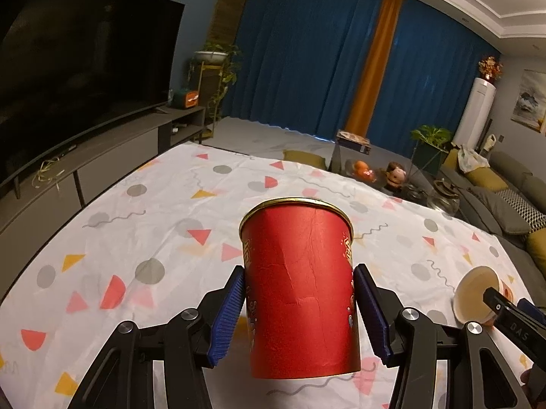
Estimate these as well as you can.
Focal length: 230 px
Question: 4 centimeters of clearance, enough for the red paper cup at (299,294)?
Answer: Nope

Question: If I drew a straight line from the patterned tablecloth at (151,237) to the red paper cup at (299,294), how long would it be?
Answer: Approximately 19.4 centimeters.

